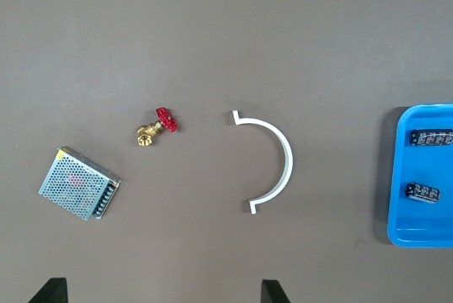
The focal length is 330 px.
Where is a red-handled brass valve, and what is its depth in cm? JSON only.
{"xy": [146, 131], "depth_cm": 60.2}
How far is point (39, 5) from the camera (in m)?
0.599
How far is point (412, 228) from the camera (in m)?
0.633
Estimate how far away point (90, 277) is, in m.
0.700
